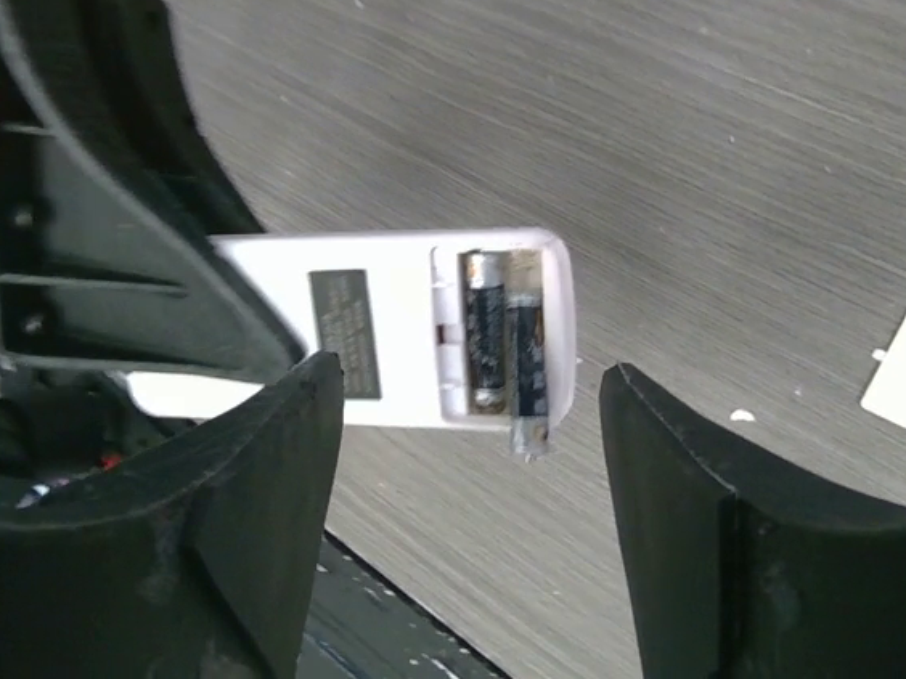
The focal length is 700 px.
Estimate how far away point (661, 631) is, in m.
0.099
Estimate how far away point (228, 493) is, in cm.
8.3
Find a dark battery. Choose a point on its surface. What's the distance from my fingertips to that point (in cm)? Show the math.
Where the fingertips would meet: at (469, 374), depth ≈ 14.9 cm
Dark battery: at (482, 265), depth ≈ 17.6 cm
Forward = object depth − fingertip depth = 17.6 − 14.9 = 2.7 cm
Right of the fingertips ≈ 0.3 cm
Down from the fingertips ≈ -2.5 cm
Total distance = √(forward² + right² + down²) = √(2.7² + 0.3² + (-2.5)²) = 3.7 cm
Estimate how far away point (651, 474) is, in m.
0.105
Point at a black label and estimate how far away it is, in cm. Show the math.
Pixel: (346, 329)
Edge pixels: (337, 270), (354, 399)
Span in pixels = √((354 − 337)² + (399 − 270)²) = 130 px
Actual span ≈ 3.6 cm
Distance from the camera = focal length × actual span / span in pixels = 700 × 3.6 / 130 = 19.4 cm
